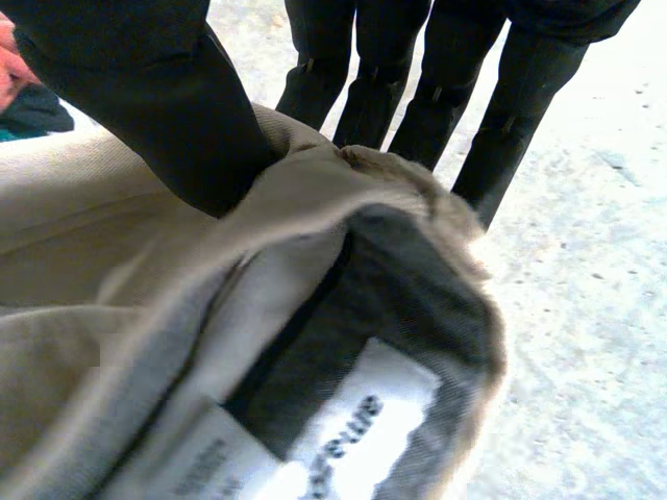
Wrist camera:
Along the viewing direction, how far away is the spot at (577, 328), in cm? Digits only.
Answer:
55.0
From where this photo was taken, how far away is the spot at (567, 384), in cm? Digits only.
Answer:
55.2
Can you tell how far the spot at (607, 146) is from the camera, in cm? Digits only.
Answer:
54.6
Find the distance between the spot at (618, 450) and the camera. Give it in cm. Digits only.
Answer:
53.0
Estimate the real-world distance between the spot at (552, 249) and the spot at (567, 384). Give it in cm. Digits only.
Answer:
18.5
